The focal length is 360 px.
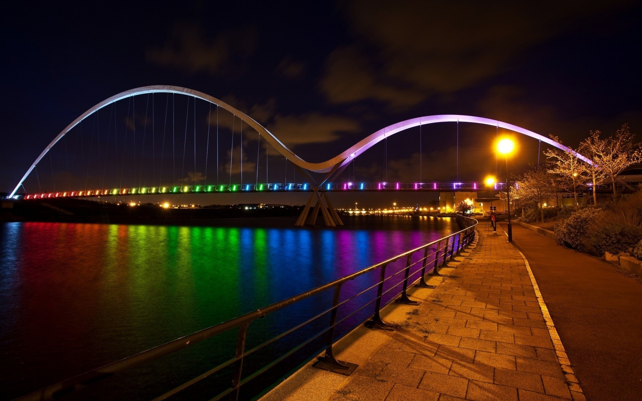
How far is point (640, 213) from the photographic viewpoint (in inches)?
507

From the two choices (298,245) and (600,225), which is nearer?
(600,225)

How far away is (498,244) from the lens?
1818 centimetres

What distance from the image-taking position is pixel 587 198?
51.9 meters

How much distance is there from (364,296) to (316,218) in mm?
52538

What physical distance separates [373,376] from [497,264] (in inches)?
364

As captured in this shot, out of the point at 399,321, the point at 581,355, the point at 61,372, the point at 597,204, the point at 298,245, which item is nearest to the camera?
the point at 581,355

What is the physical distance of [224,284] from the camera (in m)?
15.9

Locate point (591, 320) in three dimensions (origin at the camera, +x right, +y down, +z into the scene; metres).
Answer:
(4.10, 1.82, 5.45)

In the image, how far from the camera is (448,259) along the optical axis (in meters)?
12.3

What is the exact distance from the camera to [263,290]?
48.6 feet

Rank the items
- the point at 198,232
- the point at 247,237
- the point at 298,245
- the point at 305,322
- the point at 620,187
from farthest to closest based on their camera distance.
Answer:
the point at 620,187
the point at 198,232
the point at 247,237
the point at 298,245
the point at 305,322

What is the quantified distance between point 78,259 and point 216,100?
156 feet

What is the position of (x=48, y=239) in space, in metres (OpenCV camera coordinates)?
(-30.41, 4.34, 39.84)

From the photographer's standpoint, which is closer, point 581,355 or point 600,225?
point 581,355

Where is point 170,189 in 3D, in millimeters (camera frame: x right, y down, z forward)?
(-30644, -2266, 72993)

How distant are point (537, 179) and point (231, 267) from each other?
32.0 m

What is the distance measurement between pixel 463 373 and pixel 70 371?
7.28 metres

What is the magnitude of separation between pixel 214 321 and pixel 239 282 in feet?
20.7

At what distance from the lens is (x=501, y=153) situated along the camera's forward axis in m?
18.1

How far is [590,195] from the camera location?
51.7 m

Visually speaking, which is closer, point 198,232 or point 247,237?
point 247,237

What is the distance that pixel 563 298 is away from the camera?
6888 millimetres
